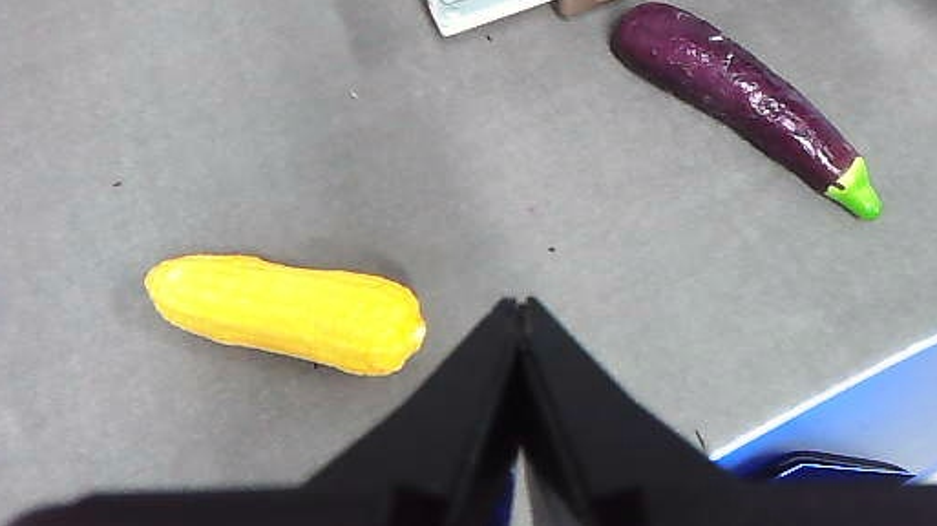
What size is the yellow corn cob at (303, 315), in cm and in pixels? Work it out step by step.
Actual size ≈ 13.3 cm
Edges: (146, 291), (426, 334)
Size in the image = √((426 − 146)² + (334 − 291)²) = 283 px
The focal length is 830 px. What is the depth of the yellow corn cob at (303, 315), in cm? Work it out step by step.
Depth = focal length × actual size / size in the image = 830 × 13.3 / 283 = 39.0 cm
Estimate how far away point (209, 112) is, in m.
0.465
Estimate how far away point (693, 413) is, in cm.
40.3
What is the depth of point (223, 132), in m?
0.460
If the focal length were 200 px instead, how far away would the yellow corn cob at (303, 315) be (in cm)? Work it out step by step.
Depth = focal length × actual size / size in the image = 200 × 13.3 / 283 = 9.4 cm
